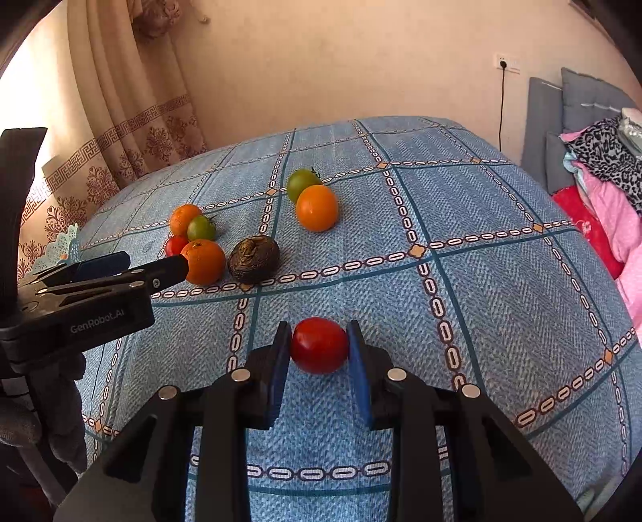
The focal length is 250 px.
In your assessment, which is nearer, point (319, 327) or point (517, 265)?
point (319, 327)

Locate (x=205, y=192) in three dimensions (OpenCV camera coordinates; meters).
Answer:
(-0.155, -0.099, 0.303)

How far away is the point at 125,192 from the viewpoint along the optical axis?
436 millimetres

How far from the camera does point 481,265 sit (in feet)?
0.47

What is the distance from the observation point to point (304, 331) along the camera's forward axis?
11.0 centimetres

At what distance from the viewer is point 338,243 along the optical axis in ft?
0.62

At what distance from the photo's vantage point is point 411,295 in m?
0.14

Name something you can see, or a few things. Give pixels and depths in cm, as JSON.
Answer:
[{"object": "red tomato", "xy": [318, 345], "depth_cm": 10.6}]

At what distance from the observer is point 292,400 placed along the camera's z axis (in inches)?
4.65

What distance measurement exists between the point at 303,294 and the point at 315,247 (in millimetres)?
44

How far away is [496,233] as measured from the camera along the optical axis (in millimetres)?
160

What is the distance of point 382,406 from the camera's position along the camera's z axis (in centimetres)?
6.5

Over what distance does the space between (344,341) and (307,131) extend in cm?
42.3

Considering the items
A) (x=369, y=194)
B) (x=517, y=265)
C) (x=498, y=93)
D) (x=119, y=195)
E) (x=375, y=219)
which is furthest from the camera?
(x=498, y=93)

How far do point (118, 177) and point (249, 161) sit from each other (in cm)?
50.8

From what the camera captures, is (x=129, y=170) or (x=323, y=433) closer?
(x=323, y=433)

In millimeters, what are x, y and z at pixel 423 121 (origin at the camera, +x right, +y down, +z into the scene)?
(188, -257, 360)

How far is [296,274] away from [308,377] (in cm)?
7.7
